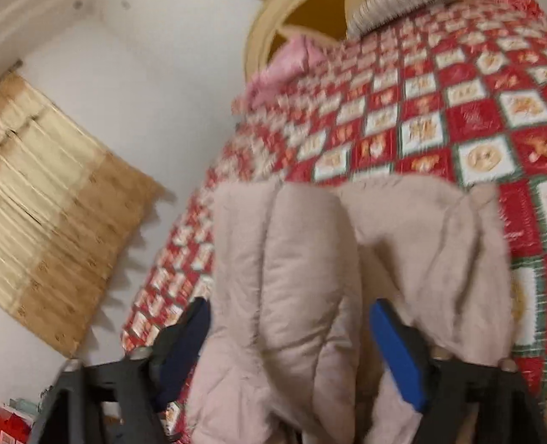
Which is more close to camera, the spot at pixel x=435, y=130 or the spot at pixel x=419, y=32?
Pretty sure it's the spot at pixel x=435, y=130.
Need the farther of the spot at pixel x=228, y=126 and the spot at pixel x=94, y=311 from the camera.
The spot at pixel x=228, y=126.
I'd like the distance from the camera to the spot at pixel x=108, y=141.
Around 1.705 m.
